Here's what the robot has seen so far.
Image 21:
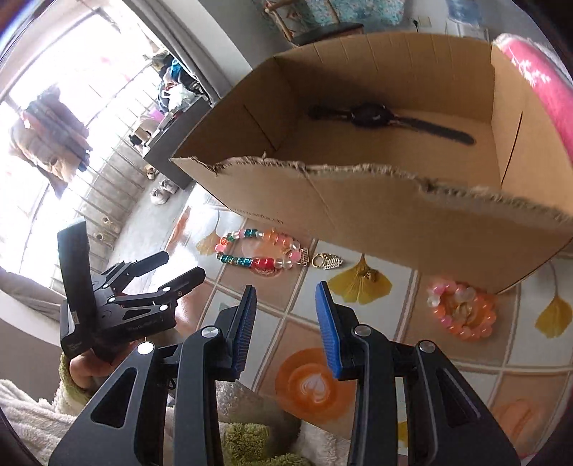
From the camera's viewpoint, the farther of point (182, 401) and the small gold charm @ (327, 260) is the small gold charm @ (327, 260).
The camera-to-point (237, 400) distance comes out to 19.1 cm.
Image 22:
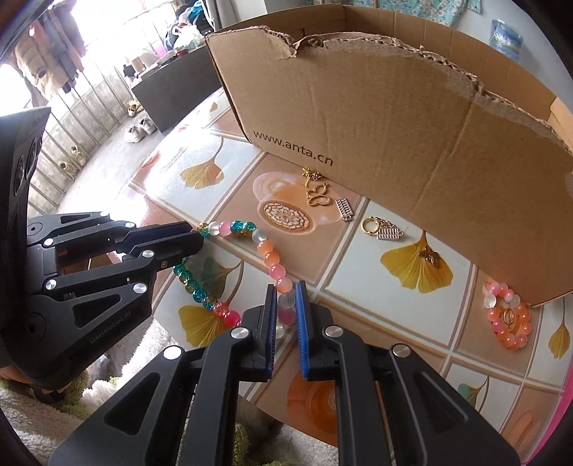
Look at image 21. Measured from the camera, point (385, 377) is 5.0 cm away.
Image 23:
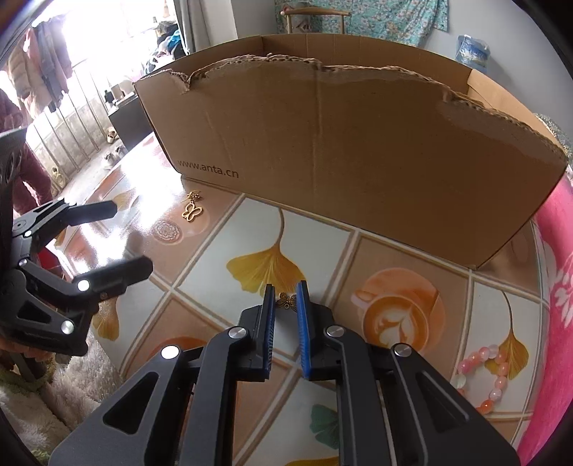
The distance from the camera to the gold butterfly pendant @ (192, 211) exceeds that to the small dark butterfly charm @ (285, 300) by 5.6 cm.
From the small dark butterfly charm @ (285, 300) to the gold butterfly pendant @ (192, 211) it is 11.8 cm.
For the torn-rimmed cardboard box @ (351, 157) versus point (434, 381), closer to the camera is point (434, 381).
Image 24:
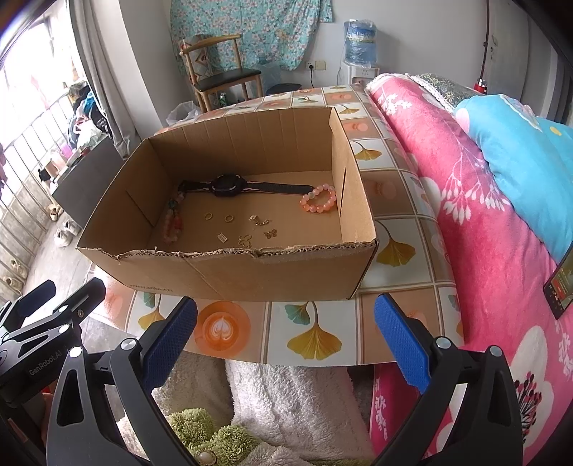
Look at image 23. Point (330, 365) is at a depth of 6.7 cm.
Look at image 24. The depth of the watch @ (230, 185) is 34.0 cm.
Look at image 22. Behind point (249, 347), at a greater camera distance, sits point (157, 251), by 3.3 cm.
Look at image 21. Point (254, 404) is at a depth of 18.9 cm.
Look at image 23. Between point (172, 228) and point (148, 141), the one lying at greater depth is point (148, 141).
